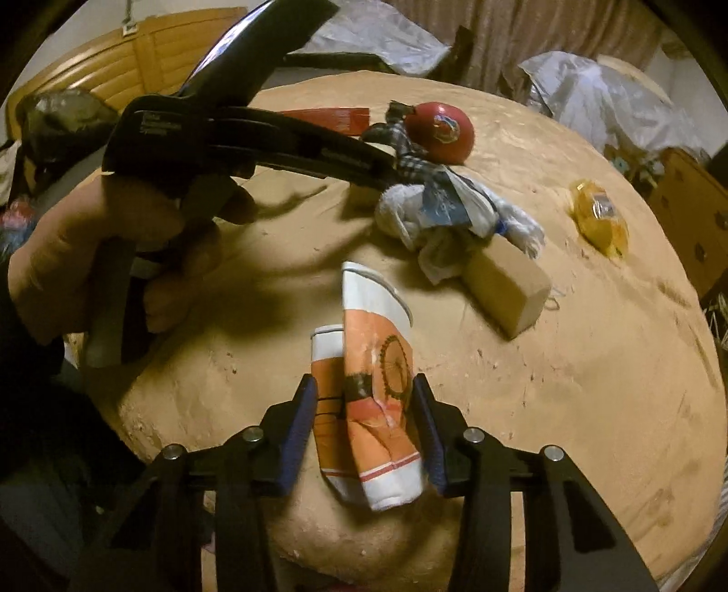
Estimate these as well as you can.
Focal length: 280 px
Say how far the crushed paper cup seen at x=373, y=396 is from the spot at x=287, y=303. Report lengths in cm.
7.7 centimetres or so.
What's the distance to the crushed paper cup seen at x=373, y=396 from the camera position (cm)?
Roughly 8.7 centimetres from the viewpoint.
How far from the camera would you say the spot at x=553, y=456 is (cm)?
6.0 centimetres or so.
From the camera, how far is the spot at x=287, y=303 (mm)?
About 143 millimetres.
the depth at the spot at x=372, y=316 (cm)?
About 10.3 centimetres.
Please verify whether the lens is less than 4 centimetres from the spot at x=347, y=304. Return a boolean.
false
